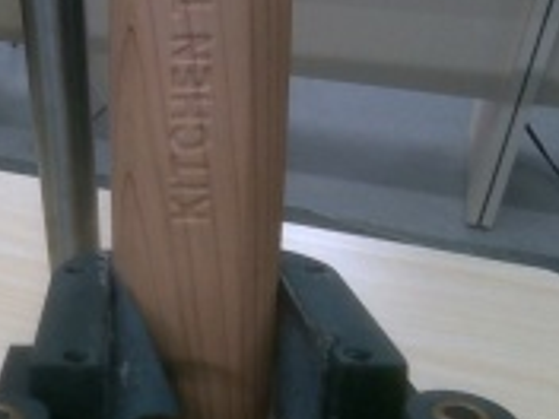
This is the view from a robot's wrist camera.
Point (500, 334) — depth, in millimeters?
483 mm

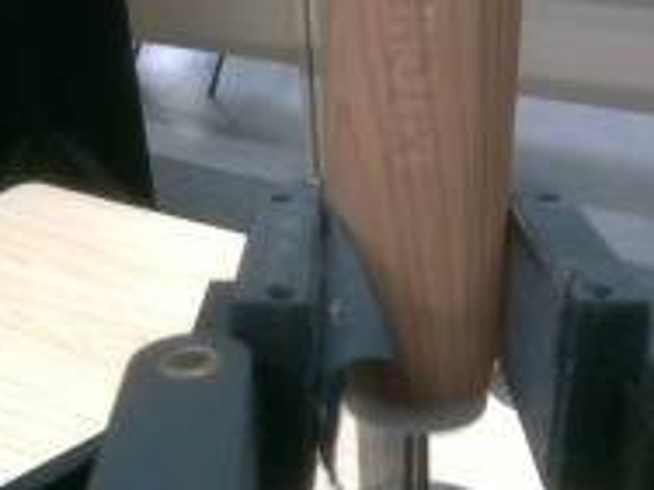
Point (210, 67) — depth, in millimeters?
2557 mm

